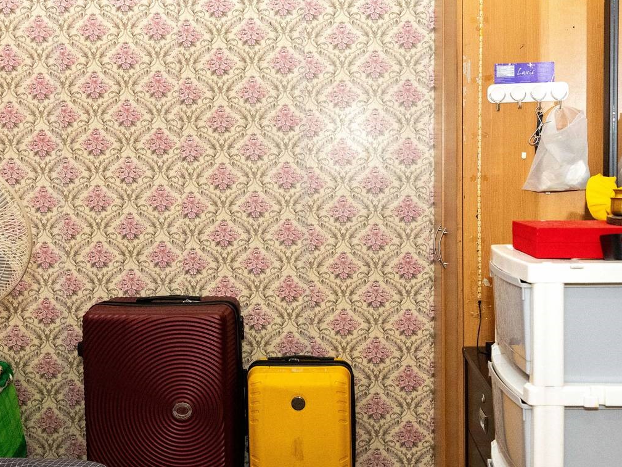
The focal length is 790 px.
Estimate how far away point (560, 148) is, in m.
2.066
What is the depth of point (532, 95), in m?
2.316
